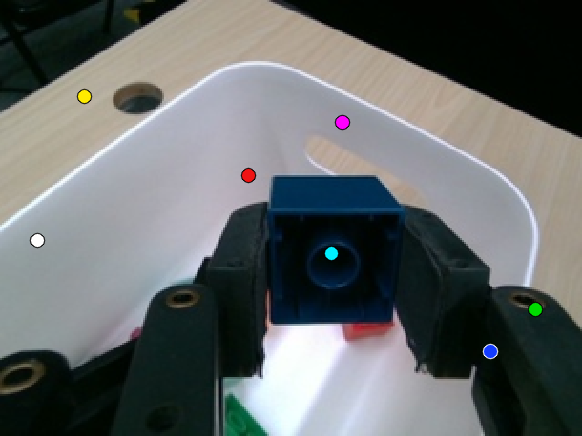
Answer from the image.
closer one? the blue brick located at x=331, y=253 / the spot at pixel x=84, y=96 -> blue brick located at x=331, y=253
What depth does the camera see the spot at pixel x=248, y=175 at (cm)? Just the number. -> 28.0
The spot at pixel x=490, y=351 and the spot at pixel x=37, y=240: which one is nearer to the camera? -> spot at pixel x=490, y=351
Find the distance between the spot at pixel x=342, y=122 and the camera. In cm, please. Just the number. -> 22.4
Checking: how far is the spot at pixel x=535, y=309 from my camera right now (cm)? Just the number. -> 6.5
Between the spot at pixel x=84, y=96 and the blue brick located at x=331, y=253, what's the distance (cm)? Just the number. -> 40.0
